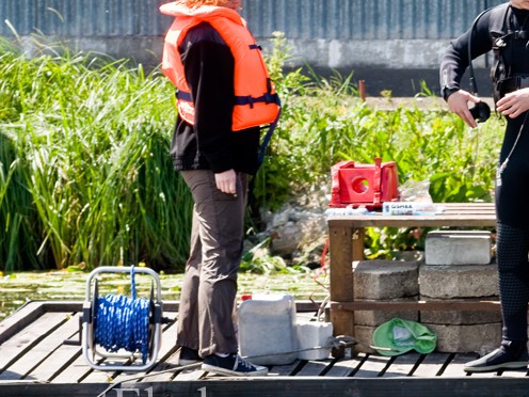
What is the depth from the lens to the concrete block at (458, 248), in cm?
1450.8
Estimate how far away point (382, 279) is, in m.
14.45
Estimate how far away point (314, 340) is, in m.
14.10
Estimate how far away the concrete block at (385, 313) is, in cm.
1453.1
